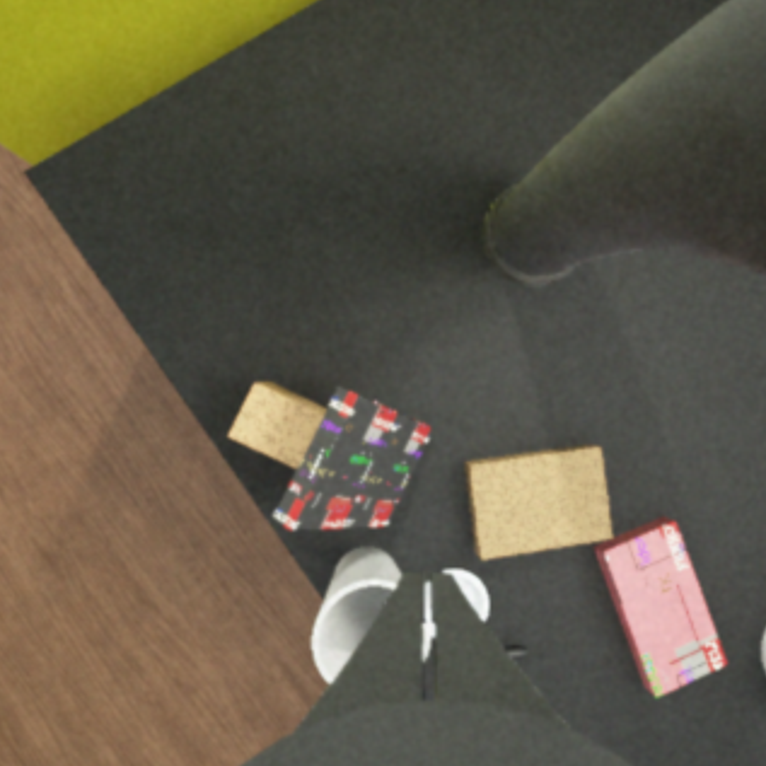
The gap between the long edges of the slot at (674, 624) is 3.2 cm.
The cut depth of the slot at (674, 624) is 0.4 cm.
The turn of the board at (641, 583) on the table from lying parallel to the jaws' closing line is 71°.
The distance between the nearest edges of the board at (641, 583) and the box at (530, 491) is 0.9 cm.
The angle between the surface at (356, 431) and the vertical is 30°.
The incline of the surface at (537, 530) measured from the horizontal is 0°.
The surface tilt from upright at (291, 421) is 90°.
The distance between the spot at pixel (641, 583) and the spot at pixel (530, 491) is 12.8 cm.
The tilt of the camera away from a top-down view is 4°.
